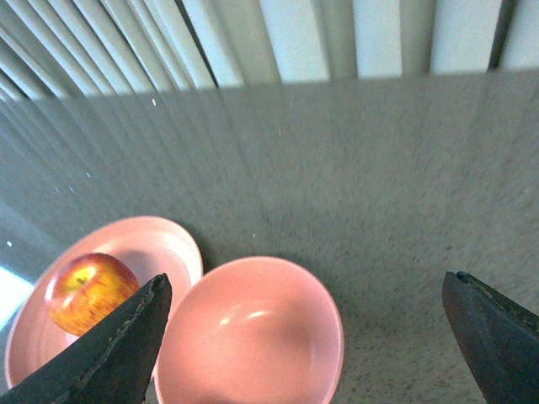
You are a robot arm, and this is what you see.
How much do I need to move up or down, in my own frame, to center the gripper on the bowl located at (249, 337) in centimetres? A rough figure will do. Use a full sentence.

From the hand camera's perspective, the bowl located at (249, 337) is offset from the gripper centerline by 17 centimetres down.

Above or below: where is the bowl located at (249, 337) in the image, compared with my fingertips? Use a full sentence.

The bowl located at (249, 337) appears below the fingertips in the image.

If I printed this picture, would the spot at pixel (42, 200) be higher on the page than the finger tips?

Yes.

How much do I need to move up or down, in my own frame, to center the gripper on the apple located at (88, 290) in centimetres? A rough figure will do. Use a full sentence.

From the hand camera's perspective, the apple located at (88, 290) is offset from the gripper centerline by 15 centimetres down.

